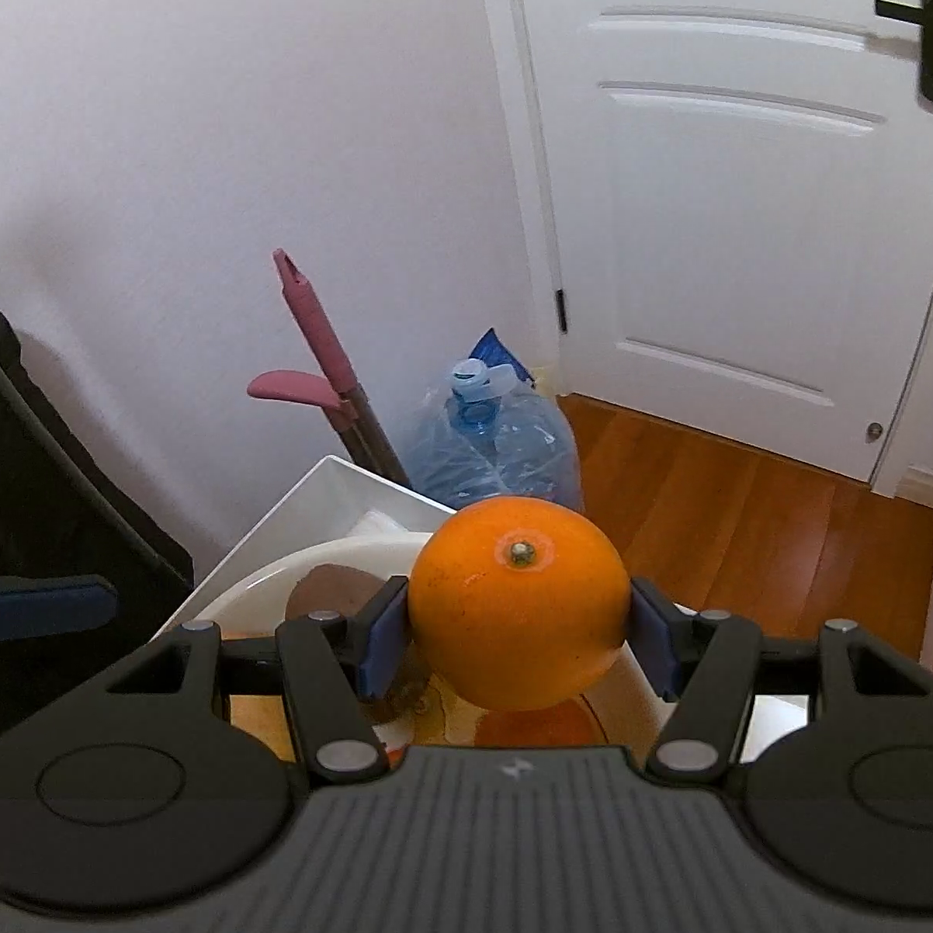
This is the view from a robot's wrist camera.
Q: How wide is the large orange, so I know how far to open the claw?
A: approx. 4.8 centimetres
